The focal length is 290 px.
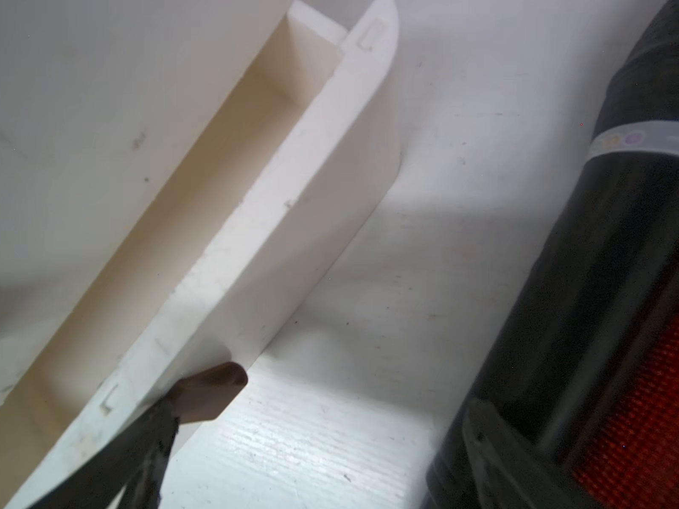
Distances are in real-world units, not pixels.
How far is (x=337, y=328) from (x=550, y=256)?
9.2cm

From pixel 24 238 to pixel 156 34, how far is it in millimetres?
59

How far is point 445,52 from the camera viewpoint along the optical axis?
154mm

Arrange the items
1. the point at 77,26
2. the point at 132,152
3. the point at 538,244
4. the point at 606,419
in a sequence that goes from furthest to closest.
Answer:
the point at 538,244 > the point at 606,419 > the point at 132,152 > the point at 77,26

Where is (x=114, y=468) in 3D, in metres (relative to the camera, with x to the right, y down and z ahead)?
(-0.054, 0.048, 0.064)

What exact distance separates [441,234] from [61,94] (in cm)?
14.2

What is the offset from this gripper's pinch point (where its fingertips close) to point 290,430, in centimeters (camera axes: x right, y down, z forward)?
(-1.8, 3.4, 4.9)

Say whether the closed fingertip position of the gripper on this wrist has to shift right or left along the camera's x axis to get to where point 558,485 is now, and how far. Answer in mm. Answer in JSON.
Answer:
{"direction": "right", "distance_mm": 55}

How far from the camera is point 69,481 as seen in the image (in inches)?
2.27

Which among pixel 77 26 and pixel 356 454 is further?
pixel 356 454

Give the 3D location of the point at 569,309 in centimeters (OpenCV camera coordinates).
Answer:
(7.6, 1.7, 10.2)

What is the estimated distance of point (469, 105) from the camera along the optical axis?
148 mm

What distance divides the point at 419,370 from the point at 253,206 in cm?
10.6

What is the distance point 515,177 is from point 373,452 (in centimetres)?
13.7

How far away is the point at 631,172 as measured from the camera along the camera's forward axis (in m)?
0.101

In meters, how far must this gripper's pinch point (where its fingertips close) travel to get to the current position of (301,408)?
0.055

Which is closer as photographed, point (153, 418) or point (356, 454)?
point (153, 418)

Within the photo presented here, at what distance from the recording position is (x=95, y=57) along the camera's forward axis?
0.060m

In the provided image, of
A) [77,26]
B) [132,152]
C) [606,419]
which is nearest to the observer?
[77,26]

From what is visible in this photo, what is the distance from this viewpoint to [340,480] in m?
0.137

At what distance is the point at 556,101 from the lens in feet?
0.464

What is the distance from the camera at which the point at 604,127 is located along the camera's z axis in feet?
0.374

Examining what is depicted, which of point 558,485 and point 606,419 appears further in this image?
point 606,419

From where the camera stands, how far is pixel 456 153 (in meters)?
0.146

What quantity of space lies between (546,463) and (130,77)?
134mm

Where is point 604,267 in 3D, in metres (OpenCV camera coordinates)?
(0.086, 0.004, 0.100)

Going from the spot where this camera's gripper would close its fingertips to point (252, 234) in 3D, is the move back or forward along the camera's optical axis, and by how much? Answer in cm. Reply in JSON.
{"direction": "back", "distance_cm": 1.8}
